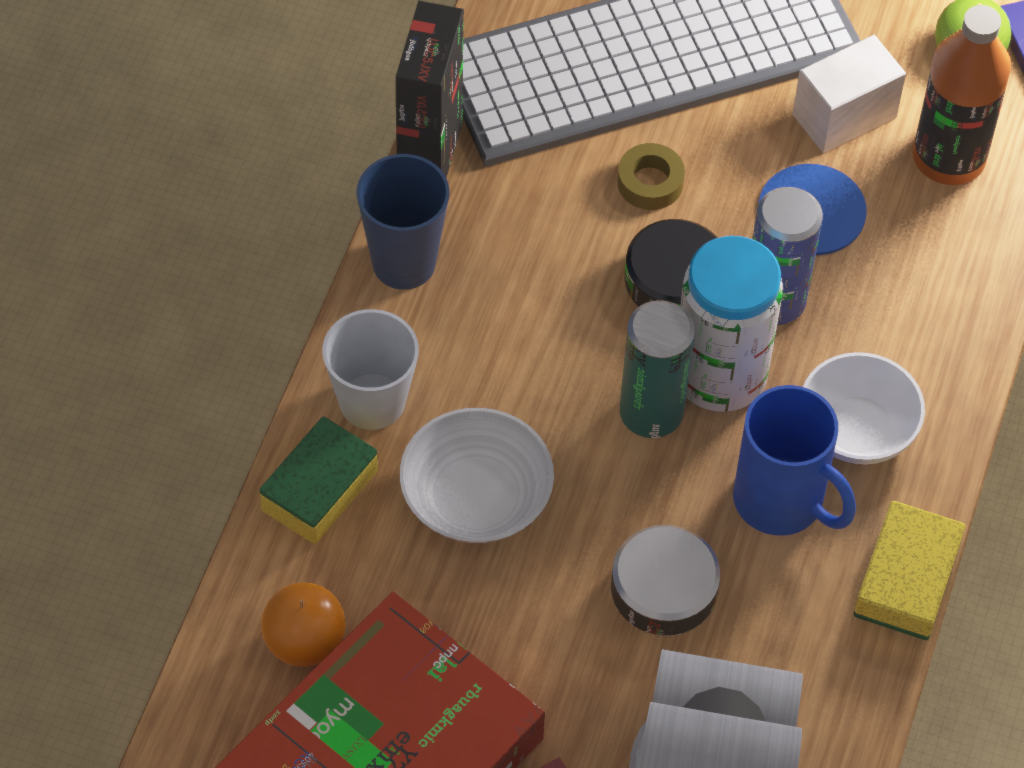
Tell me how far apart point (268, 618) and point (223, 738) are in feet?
0.325

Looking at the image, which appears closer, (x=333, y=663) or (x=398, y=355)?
(x=333, y=663)

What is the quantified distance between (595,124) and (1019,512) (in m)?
1.074

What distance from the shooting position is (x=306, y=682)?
2372 millimetres

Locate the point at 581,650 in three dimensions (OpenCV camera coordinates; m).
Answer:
(0.055, 0.210, 2.448)

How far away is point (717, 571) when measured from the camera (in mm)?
2450

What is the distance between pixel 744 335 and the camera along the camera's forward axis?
8.068 ft

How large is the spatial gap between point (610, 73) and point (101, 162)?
122.0 cm

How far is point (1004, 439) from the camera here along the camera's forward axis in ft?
11.862

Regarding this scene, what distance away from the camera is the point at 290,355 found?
3654 mm

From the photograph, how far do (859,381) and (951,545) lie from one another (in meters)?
0.176

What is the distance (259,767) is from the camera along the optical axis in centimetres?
233.5

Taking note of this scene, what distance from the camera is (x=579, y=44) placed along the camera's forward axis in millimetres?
2737

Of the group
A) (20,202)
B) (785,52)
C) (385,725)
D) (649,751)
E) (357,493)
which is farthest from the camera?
(20,202)

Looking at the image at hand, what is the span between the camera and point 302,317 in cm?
368.2

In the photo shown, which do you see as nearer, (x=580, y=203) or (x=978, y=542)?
(x=580, y=203)

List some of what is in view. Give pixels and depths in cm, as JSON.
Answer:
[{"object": "box", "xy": [431, 85], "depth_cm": 253.5}, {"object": "keyboard", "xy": [633, 65], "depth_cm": 272.7}]

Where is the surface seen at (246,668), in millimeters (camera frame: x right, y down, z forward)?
(-208, 222, 2434)
